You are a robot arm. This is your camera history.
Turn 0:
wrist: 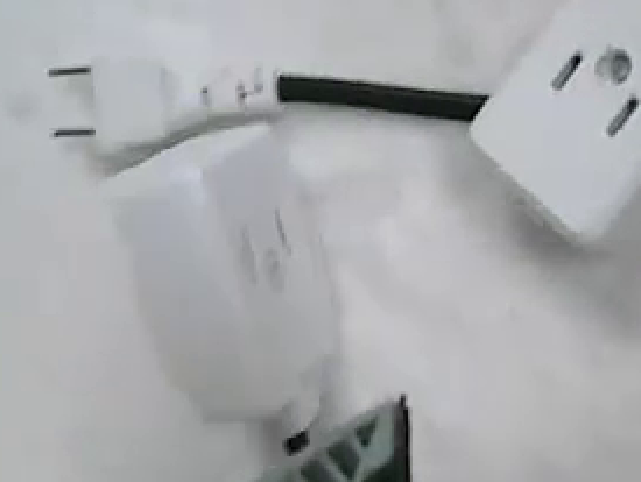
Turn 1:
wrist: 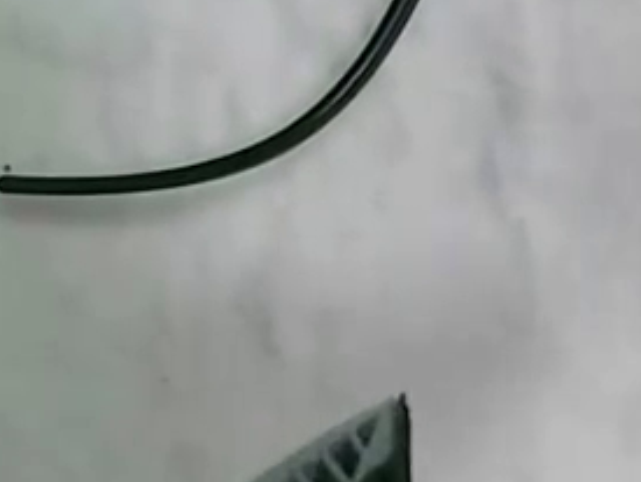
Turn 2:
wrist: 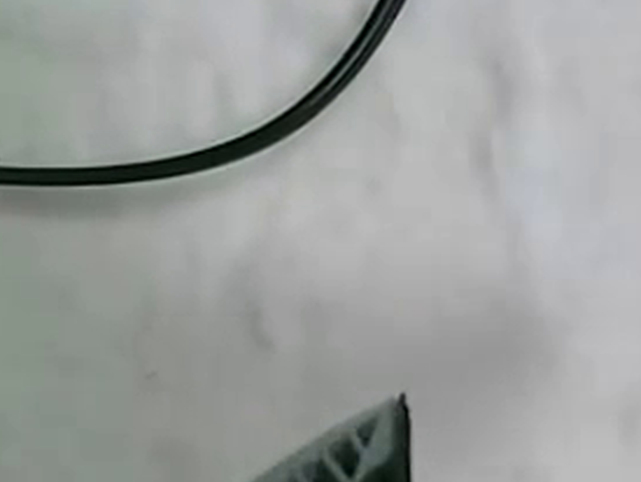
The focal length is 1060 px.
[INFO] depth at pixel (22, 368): 17.1 centimeters
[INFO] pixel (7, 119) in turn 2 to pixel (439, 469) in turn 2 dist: 8.6 centimeters
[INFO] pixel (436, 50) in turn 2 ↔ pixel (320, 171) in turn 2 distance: 2.5 centimeters
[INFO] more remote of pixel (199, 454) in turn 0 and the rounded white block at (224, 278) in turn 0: pixel (199, 454) in turn 0
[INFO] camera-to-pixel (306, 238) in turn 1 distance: 16.2 centimeters
